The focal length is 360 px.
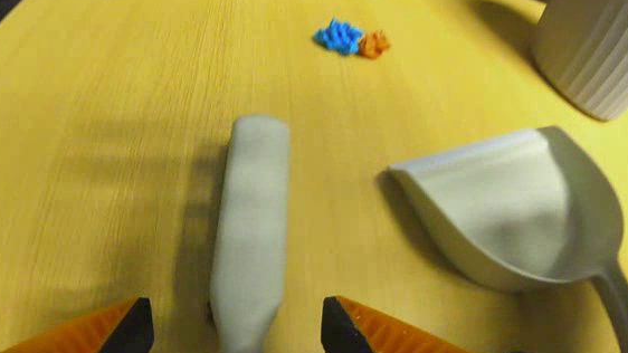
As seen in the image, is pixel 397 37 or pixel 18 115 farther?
pixel 397 37

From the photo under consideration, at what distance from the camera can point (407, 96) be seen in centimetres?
32.1

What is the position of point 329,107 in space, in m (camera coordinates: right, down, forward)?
(0.014, -0.064, 0.294)

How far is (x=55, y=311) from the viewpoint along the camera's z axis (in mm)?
161

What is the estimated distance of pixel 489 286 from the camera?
0.744 ft

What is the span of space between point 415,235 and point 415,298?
0.051 meters

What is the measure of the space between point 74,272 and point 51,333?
4.15 inches

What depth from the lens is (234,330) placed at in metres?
0.130

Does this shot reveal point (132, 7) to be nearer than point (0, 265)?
No

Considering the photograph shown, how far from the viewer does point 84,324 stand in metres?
0.102

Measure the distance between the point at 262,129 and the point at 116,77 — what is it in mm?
176

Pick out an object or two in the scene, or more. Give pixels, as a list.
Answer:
- broom (250,216)

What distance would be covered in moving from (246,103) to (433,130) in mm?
164

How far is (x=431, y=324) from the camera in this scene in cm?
21.0

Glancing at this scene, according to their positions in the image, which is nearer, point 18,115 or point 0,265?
point 0,265

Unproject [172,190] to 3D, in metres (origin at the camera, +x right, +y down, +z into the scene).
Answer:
(-0.094, 0.012, 0.225)

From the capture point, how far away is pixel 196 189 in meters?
0.229

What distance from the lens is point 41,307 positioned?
0.520 ft
